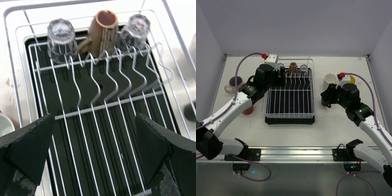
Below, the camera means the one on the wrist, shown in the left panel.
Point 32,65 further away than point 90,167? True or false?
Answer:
true
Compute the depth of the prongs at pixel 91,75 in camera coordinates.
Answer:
0.366 metres
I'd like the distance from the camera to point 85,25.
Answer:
0.450 metres
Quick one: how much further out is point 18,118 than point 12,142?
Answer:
0.282 metres
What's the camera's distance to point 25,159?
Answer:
0.096 metres
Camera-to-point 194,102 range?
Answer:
0.380 metres
